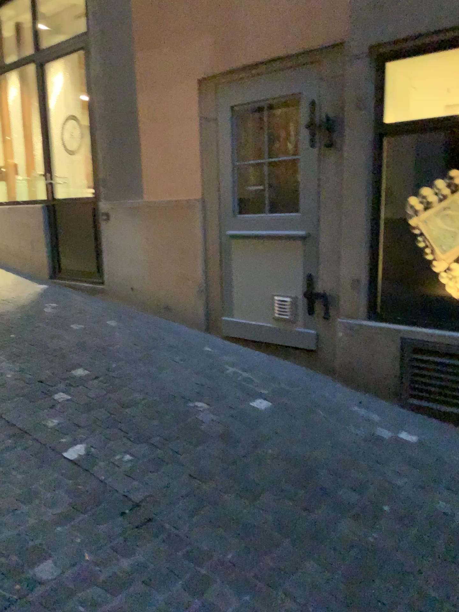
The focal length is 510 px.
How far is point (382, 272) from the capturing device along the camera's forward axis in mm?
3256

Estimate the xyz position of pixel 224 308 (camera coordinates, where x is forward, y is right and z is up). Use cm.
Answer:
(411, -3, -7)

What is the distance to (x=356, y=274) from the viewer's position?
3.34 meters

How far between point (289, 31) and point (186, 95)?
3.31 feet

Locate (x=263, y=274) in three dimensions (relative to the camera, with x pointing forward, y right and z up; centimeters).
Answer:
(380, 26, 18)

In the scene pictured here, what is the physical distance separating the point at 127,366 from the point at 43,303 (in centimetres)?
173

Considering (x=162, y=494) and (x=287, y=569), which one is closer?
(x=287, y=569)

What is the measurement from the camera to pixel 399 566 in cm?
188

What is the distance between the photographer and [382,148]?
3117 mm

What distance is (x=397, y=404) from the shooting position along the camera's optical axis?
3.18m

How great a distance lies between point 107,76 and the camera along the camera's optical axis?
4.64m

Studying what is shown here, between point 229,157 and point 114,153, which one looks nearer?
point 229,157

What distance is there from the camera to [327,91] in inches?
128

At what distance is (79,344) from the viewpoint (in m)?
3.85

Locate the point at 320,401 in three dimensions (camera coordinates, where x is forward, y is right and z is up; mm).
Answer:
(3188, 579, -646)

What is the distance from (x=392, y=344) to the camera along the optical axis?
10.5 feet

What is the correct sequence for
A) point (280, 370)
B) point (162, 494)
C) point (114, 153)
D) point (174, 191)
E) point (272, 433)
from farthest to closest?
1. point (114, 153)
2. point (174, 191)
3. point (280, 370)
4. point (272, 433)
5. point (162, 494)

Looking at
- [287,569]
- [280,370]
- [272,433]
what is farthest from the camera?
[280,370]

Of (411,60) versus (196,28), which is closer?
(411,60)

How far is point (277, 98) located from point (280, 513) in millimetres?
2697

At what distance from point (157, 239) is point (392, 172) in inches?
83.5

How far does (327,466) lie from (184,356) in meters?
1.57

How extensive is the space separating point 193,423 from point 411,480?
1156 millimetres
